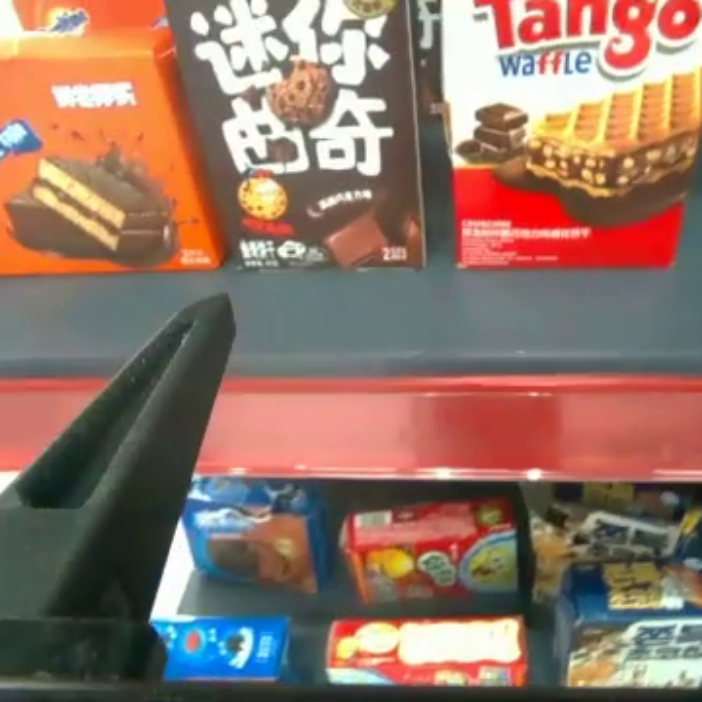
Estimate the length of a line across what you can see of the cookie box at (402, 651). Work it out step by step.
True size ≈ 14.9 cm
Opposite edges: (326, 651), (525, 651)
Size in pixels = 525 - 326 = 199 px
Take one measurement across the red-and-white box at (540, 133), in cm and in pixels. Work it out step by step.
True size ≈ 9.6 cm
Opposite edges: (449, 133), (699, 133)
Size in pixels = 699 - 449 = 250 px
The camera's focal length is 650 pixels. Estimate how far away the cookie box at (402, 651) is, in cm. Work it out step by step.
Depth = focal length · true size / size in pixels = 650 · 14.9 / 199 = 48.7 cm
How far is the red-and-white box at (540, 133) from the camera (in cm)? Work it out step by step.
Depth = focal length · true size / size in pixels = 650 · 9.6 / 250 = 25.0 cm
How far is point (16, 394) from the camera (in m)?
0.259
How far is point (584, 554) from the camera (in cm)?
53.0
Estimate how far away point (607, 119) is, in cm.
24.5
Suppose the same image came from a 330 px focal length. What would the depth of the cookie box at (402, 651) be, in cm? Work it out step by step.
Depth = focal length · true size / size in pixels = 330 · 14.9 / 199 = 24.7 cm
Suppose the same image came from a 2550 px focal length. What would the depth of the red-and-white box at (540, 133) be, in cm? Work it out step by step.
Depth = focal length · true size / size in pixels = 2550 · 9.6 / 250 = 97.9 cm
